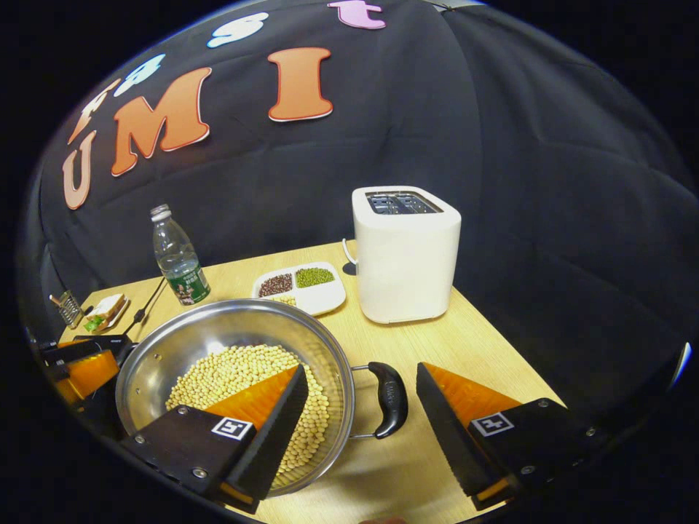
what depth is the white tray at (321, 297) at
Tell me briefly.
Close to 13.3 inches.
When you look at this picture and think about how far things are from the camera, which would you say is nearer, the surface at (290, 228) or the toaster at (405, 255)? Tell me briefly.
It looks like the toaster at (405, 255) is nearer.
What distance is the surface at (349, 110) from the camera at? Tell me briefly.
Around 18.8 inches.
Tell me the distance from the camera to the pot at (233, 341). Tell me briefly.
The depth is 9.7 inches.
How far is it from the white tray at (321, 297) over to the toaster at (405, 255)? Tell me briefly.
About 6.3 inches apart.
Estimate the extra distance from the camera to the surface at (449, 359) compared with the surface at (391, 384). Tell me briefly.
Roughly 2.6 inches farther from the camera.
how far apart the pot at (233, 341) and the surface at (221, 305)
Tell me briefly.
Just about 2.1 inches.
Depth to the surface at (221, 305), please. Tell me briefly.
I'd say 9.6 inches.
